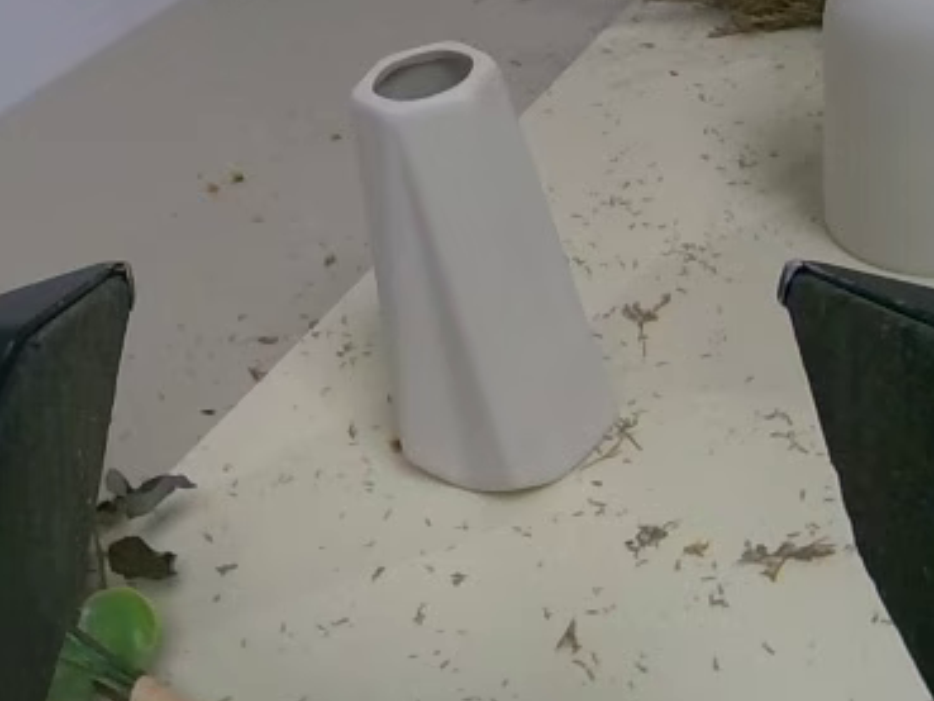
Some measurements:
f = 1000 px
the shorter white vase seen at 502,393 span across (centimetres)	5.5
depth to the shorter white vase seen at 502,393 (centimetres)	30.1
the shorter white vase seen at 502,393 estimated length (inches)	5.6
